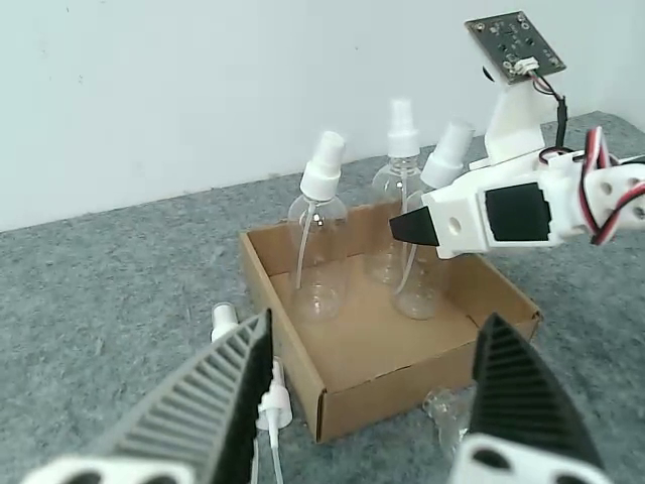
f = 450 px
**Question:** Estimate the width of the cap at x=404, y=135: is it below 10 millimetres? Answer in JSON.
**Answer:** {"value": false}

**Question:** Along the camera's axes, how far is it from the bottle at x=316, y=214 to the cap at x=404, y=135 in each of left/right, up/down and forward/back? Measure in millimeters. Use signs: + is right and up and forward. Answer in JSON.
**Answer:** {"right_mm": 73, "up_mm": 68, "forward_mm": 38}

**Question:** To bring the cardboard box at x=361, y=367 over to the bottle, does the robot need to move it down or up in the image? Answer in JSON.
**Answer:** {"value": "up"}

